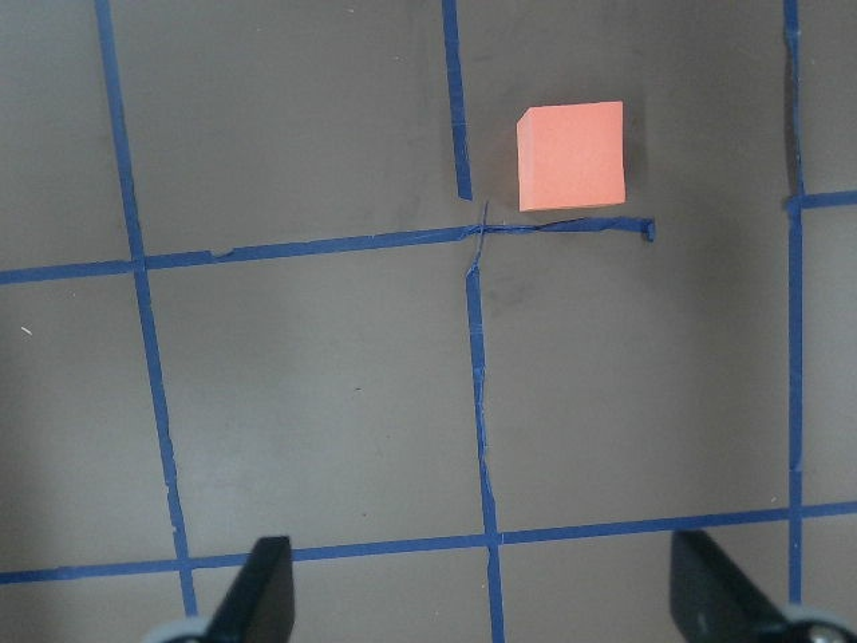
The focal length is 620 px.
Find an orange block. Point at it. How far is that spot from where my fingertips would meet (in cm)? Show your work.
Where the fingertips would meet: pixel (477, 547), depth ≈ 16.0 cm
Orange block: pixel (569, 144), depth ≈ 38.8 cm
Forward = object depth − fingertip depth = 38.8 − 16.0 = 22.8 cm
Right of the fingertips ≈ 7.5 cm
Down from the fingertips ≈ -17.0 cm
Distance = √(forward² + right² + down²) = √(22.8² + 7.5² + (-17.0)²) = 29.4 cm
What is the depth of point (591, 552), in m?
0.491
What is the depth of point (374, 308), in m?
0.464
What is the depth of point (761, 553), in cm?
48.9
